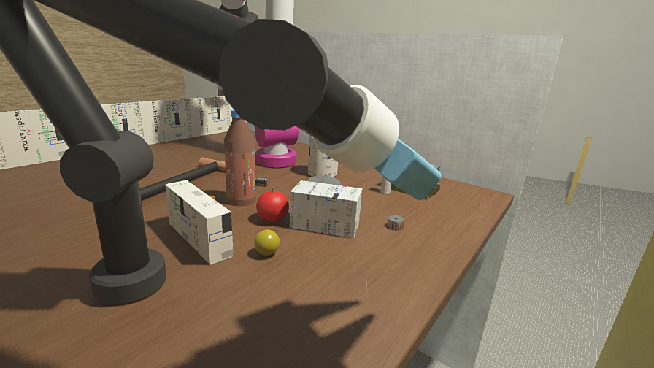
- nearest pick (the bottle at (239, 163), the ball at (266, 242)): the ball
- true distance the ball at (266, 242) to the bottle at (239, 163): 23.3 cm
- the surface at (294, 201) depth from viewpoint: 66.3 cm
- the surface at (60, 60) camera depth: 38.8 cm
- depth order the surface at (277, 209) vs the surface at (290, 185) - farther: the surface at (290, 185)
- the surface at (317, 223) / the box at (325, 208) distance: 3.5 cm
